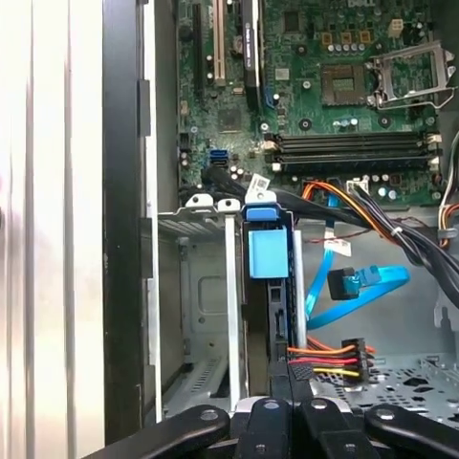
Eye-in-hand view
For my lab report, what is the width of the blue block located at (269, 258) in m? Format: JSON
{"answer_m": 0.021}
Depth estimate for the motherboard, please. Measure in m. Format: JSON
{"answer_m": 0.363}
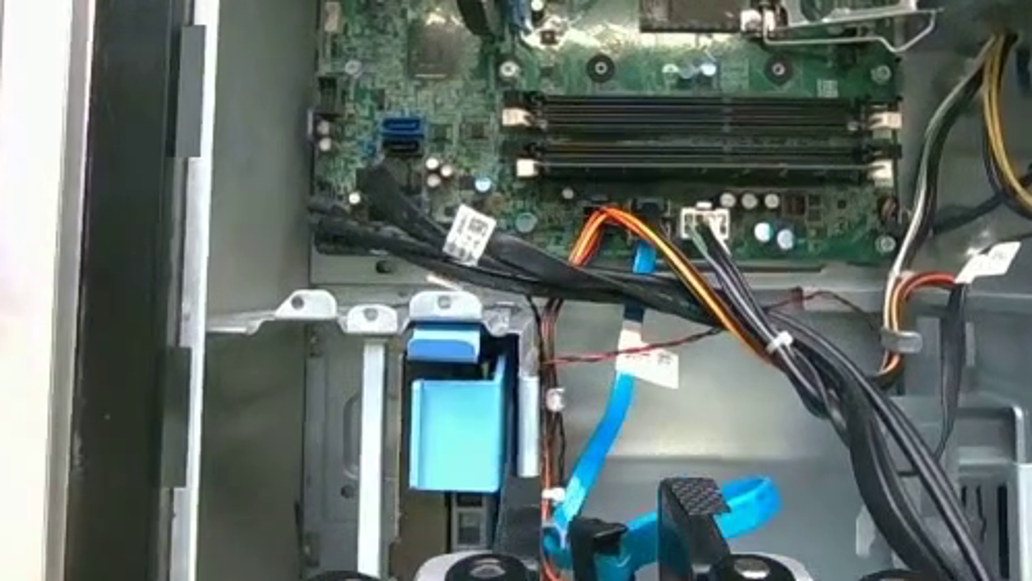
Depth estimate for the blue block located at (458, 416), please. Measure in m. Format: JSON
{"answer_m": 0.198}
